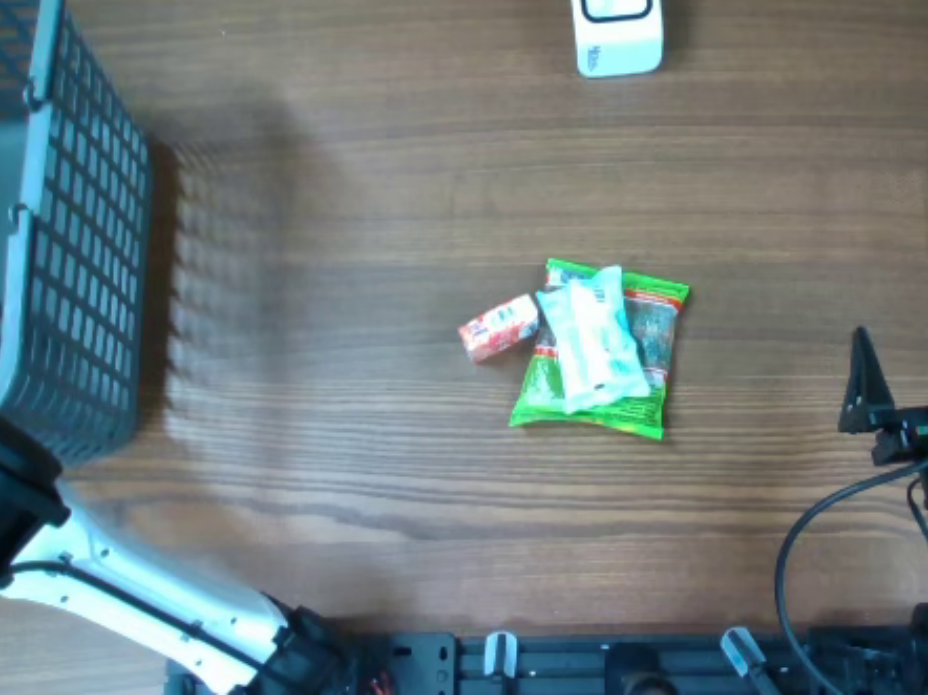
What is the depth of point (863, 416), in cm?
68.7
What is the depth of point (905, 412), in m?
0.681
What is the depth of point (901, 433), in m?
0.678
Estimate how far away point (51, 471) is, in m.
0.545
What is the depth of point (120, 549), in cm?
59.3
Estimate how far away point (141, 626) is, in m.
0.605
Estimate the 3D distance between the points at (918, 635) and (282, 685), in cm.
46.1
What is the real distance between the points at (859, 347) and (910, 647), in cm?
22.4
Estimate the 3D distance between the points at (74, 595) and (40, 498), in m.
0.071
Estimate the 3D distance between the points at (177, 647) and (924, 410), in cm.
53.3
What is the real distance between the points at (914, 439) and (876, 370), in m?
0.058
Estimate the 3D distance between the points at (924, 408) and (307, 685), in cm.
48.7
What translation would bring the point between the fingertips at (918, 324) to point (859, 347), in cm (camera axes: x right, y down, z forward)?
-5.1, 1.7, -1.7
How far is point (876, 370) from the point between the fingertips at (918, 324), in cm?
6.9
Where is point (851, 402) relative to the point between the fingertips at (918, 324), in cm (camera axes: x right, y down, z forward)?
-5.5, 6.0, -0.8
